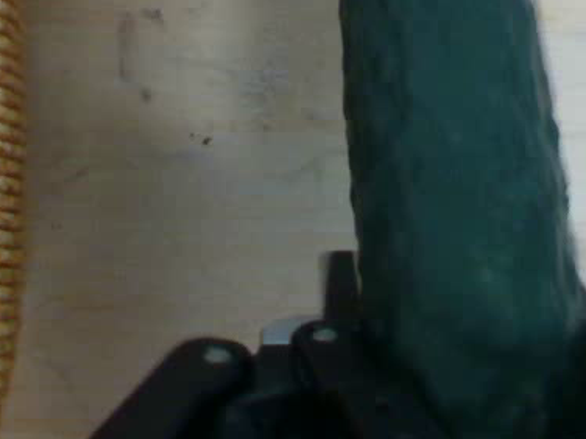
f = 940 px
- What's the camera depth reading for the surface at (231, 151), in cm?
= 21.5
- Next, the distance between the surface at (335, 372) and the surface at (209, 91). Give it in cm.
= 10.0
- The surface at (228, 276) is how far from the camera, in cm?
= 21.6
